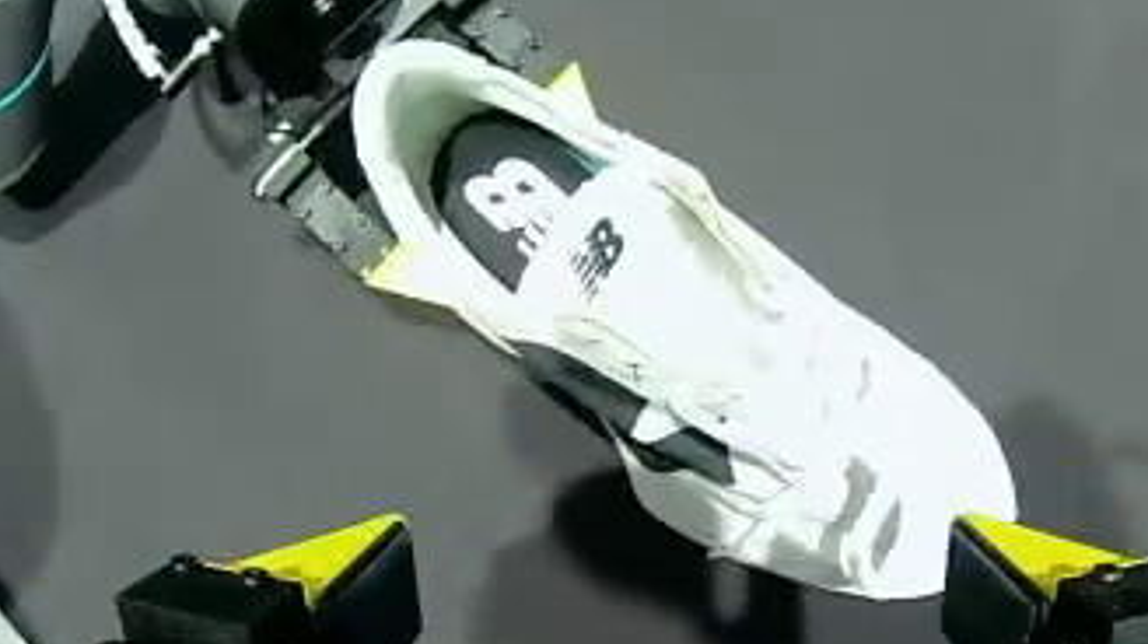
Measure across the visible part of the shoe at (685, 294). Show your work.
True size ~ 8.0 cm
Edges: (589, 412), (745, 223)
Size in pixels = sqrt((745 - 589)**2 + (412 - 223)**2) = 245 px
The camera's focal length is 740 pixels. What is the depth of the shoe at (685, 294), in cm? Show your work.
Distance from the camera = focal length * true size / size in pixels = 740 * 8.0 / 245 = 24.2 cm
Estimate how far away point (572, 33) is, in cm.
35.3
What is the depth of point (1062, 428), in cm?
31.3
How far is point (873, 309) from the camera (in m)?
0.324
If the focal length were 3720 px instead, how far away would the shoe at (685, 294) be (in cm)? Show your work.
Distance from the camera = focal length * true size / size in pixels = 3720 * 8.0 / 245 = 121.5 cm
